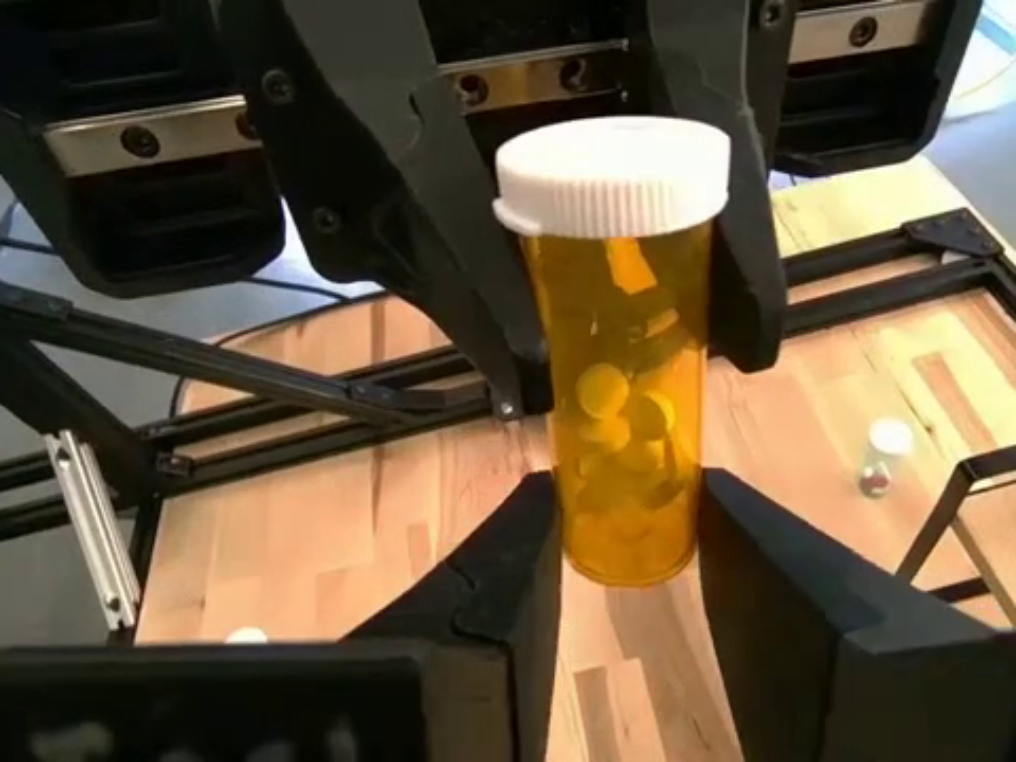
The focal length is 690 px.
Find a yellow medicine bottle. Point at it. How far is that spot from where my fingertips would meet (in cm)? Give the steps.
Where the fingertips would meet: pixel (634, 498), depth ≈ 10.9 cm
Yellow medicine bottle: pixel (612, 183), depth ≈ 7.4 cm
Forward = object depth − fingertip depth = 7.4 − 10.9 = -3.5 cm
Right of the fingertips ≈ -0.6 cm
Down from the fingertips ≈ -4.0 cm
Total distance = √(forward² + right² + down²) = √((-3.5)² + (-0.6)² + (-4.0)²) = 5.3 cm
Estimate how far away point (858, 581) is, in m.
0.069
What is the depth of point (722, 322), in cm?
9.7
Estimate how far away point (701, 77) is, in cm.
9.7
